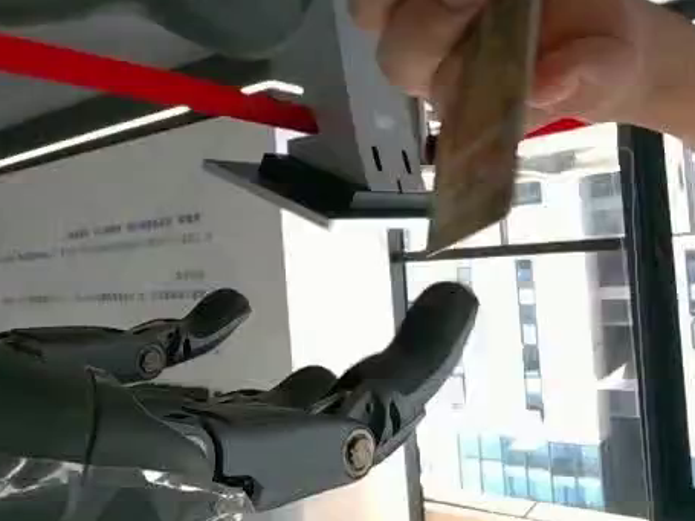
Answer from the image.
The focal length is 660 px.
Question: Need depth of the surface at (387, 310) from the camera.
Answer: approx. 3.96 m

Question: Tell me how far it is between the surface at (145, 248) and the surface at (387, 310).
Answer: approx. 1.45 m

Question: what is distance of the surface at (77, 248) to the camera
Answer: approx. 3.96 m

